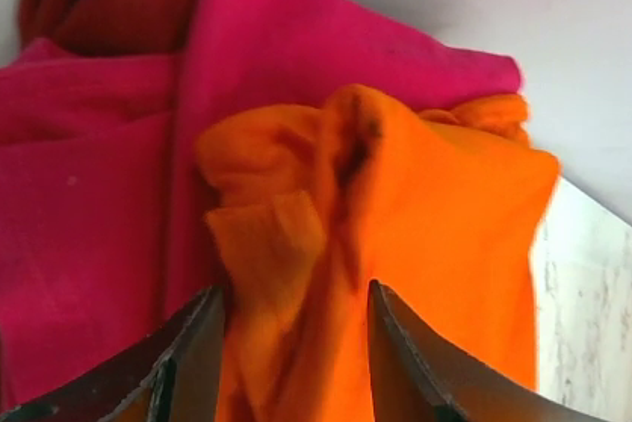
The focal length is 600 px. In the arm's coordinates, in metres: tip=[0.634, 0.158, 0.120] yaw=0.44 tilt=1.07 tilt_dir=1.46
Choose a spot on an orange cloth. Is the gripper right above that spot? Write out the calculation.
Orange cloth: at (351, 192)
Going straight down, the gripper lands at: (265, 289)
Offset right in the picture ~ 0.017 m
Offset up in the picture ~ 0.024 m
Picture right, in the arm's axes = (cos(yaw), sin(yaw)) = (cos(0.44), sin(0.44)) = (0.905, 0.426)
Picture up, in the arm's axes = (-sin(yaw), cos(yaw)) = (-0.426, 0.905)
Move = offset right * picture right + offset up * picture up = 0.017 * (0.905, 0.426) + 0.024 * (-0.426, 0.905) = (0.005, 0.029) m
Goal = tip + move = (0.634, 0.158) + (0.005, 0.029) = (0.639, 0.187) m
Length of the move = sqrt(0.005**2 + 0.029**2) = 0.029 m
Lined up (within 0.02 m)? 0.029 >= 0.02, so no
